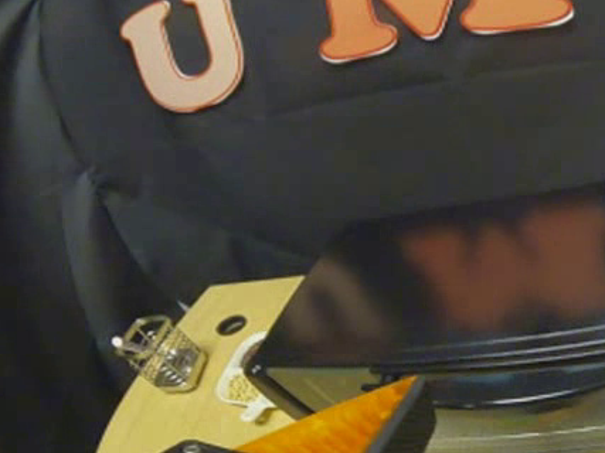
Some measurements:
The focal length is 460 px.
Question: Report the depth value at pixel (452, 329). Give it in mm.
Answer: around 257 mm

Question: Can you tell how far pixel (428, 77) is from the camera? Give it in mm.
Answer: around 686 mm

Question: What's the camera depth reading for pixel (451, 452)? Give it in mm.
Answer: around 338 mm

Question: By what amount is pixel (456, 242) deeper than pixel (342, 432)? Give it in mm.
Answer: around 235 mm

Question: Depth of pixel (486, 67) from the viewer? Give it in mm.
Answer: around 636 mm

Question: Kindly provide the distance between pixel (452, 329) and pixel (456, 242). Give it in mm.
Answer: around 117 mm

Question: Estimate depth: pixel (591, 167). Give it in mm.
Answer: around 642 mm

